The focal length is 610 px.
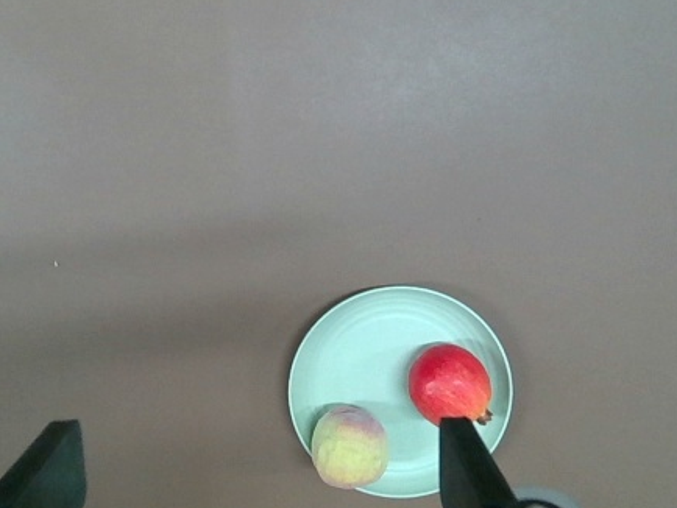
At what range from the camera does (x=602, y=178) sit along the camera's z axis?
604mm

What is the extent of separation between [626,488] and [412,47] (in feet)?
1.680

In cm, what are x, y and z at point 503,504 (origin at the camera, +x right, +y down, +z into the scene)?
(3.1, 4.7, 11.9)

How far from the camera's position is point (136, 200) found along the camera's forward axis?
0.608m

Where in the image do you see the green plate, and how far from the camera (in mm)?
[367, 357], 636 mm

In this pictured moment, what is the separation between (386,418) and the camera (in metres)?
0.649

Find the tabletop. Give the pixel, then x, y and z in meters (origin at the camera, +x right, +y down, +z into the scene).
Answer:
(267,69), at (-0.070, -0.182, 0.581)

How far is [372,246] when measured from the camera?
61.8 cm

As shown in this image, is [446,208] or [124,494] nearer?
[446,208]

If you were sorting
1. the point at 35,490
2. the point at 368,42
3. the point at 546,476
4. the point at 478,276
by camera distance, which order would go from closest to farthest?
the point at 35,490, the point at 368,42, the point at 478,276, the point at 546,476

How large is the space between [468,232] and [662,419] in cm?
28.4

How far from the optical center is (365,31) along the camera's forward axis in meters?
0.574

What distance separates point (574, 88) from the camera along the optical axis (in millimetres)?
586

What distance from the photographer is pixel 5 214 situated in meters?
0.610

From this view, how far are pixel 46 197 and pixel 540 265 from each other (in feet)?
1.679

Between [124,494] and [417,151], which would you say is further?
[124,494]

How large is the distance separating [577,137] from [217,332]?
0.413 metres

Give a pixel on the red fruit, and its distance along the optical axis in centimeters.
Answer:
[448, 384], 57.8 centimeters

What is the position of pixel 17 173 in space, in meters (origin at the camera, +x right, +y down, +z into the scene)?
(-0.333, -0.083, 0.601)

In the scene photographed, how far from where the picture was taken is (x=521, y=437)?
661 mm
